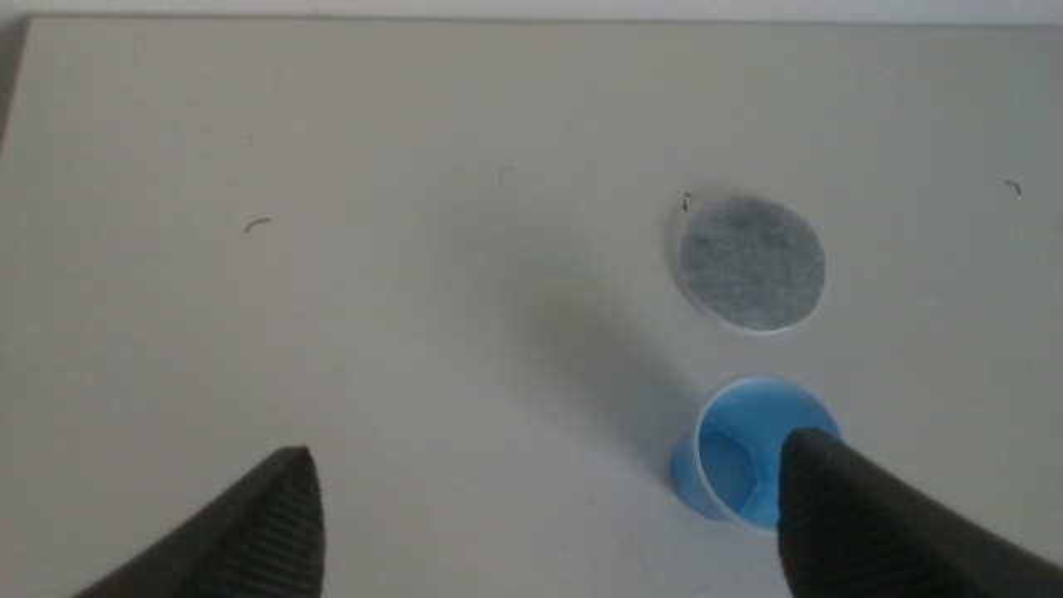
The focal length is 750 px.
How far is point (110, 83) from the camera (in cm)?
46.5
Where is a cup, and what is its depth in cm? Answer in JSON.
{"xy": [756, 474], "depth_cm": 40.3}
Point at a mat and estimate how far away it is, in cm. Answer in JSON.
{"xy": [749, 263], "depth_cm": 45.8}
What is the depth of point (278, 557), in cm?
10.1
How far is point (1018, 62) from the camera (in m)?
0.565
